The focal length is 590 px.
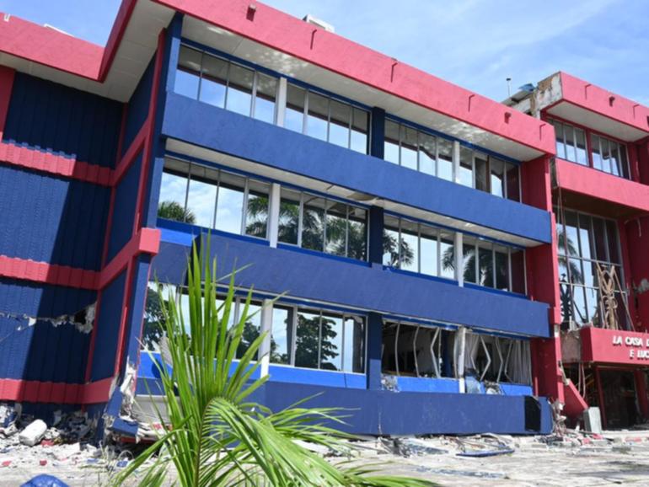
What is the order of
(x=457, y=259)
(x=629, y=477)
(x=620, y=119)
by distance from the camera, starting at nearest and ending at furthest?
(x=629, y=477) → (x=457, y=259) → (x=620, y=119)

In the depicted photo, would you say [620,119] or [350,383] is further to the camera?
[620,119]

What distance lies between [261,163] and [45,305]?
275 inches

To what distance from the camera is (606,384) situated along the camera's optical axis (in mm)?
23484

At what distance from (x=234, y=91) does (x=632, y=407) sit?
65.2 feet

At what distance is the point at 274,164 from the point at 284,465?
14.6 m

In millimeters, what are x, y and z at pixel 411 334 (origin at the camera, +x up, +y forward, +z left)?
(-3064, 19812, -2923)

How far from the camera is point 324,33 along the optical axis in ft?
56.7

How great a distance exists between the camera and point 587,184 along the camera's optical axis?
75.9 feet

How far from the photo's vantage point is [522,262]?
73.6 feet

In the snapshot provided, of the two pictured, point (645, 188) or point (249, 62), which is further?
point (645, 188)

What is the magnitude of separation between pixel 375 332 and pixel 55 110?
11.5m

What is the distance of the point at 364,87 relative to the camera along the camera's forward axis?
1819cm

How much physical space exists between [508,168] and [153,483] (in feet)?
74.3

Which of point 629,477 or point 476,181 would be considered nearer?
point 629,477

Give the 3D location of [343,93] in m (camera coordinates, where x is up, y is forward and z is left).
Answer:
(4.73, 18.59, -0.60)

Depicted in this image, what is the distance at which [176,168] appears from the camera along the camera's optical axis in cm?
1570

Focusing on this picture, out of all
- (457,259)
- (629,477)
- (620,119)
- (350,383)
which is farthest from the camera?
(620,119)

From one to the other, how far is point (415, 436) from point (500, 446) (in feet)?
7.70

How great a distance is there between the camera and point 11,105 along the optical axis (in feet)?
54.8

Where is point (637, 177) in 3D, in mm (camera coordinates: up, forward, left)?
(2914, 26047, -13792)

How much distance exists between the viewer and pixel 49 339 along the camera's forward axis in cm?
1585

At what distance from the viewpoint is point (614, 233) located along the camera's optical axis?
2572 centimetres
